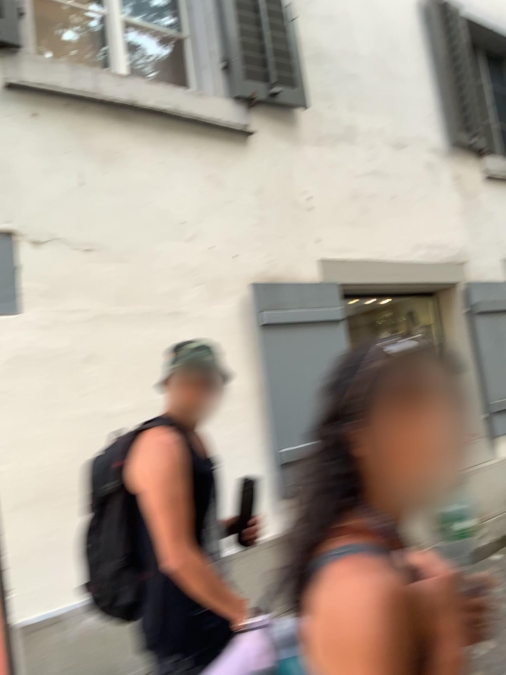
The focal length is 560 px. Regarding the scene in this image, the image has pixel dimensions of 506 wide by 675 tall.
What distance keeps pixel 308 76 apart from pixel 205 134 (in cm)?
105

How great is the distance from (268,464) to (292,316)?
33.4 inches

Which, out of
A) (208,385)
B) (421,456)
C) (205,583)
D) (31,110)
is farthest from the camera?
(31,110)

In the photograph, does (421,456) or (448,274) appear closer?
(421,456)

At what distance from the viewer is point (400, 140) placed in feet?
14.1

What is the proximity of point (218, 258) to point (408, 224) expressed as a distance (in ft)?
5.66

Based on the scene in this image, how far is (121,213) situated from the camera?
285cm

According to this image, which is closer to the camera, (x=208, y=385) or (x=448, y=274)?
(x=208, y=385)

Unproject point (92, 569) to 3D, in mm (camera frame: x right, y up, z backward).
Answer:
(-473, -684, -1649)

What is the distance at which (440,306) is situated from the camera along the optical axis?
4590mm

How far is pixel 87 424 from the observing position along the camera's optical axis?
2.59 metres

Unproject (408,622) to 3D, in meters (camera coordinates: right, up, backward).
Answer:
(0.19, -0.35, -0.70)

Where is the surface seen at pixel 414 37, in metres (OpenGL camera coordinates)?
(1.32, 2.46, -4.64)

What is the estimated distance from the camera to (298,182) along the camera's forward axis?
11.8ft

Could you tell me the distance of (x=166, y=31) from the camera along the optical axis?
343cm

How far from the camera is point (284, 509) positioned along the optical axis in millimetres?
844

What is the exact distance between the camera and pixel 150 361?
2840 mm

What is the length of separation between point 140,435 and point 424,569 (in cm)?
110

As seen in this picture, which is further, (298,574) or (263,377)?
(263,377)

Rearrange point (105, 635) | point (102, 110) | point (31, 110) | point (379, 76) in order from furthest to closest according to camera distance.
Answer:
point (379, 76)
point (102, 110)
point (31, 110)
point (105, 635)

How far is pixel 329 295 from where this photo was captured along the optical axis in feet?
11.5

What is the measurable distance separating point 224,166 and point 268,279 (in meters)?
0.70

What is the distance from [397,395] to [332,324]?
272 centimetres
